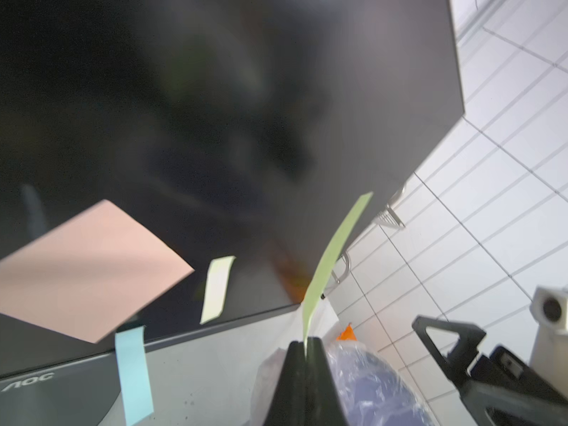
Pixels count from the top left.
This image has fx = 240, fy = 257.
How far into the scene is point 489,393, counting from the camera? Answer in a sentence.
From the lens, point 489,393 is about 0.202 m away.
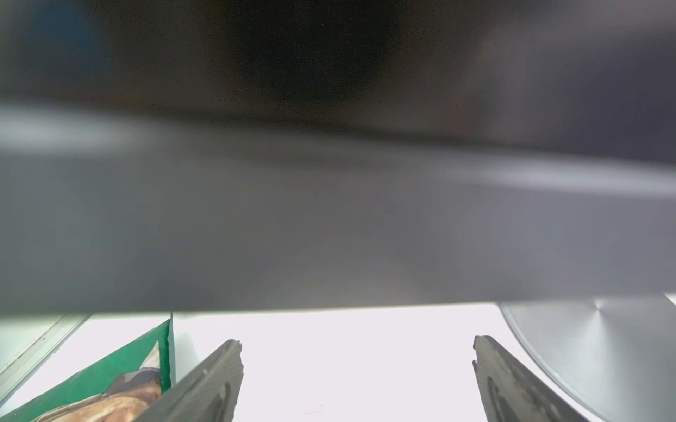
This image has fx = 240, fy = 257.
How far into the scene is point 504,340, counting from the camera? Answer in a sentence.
From the lens, point 504,340 is about 0.214 m away.
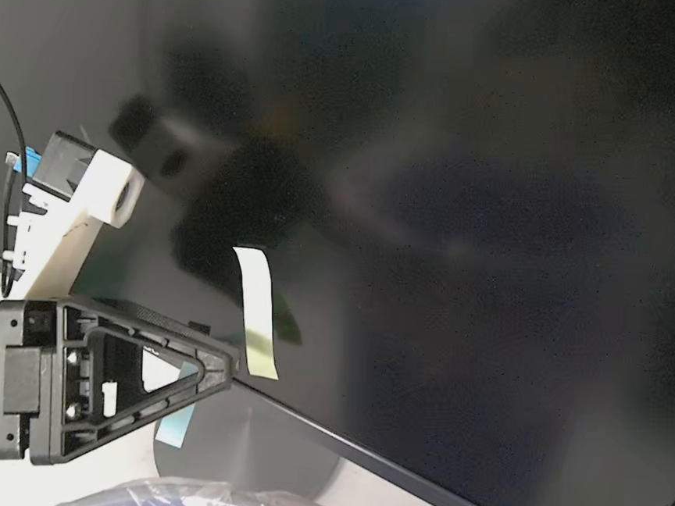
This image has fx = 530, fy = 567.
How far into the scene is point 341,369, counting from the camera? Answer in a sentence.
From the lens, point 341,369 is about 0.289 m away.
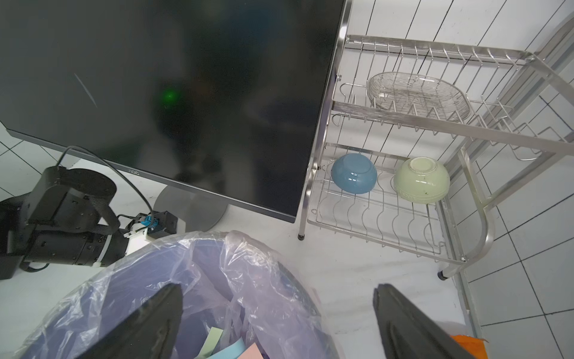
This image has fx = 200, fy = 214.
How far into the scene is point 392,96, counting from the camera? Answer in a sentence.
From the lens, point 392,96 is about 0.340 m away.
